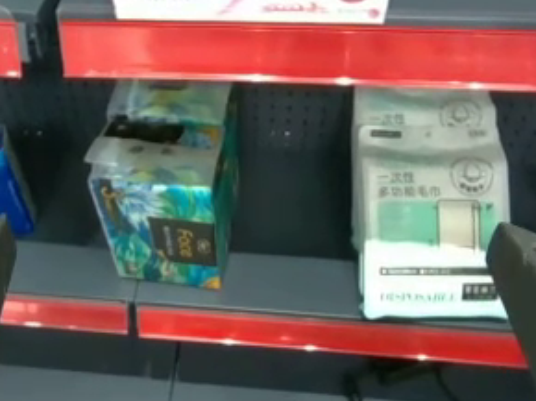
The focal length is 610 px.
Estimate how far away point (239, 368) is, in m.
1.114
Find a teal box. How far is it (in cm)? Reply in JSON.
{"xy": [165, 176], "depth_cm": 62.3}
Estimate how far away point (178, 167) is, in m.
0.627
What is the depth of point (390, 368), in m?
1.103
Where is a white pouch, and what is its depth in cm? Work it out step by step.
Location: (429, 204)
Edges: (432, 126), (432, 316)
Size in the image = 316 - 126 = 190 px
Actual size ≈ 23.9 cm
Distance from the camera = focal length × actual size / size in the image = 610 × 23.9 / 190 = 76.7 cm
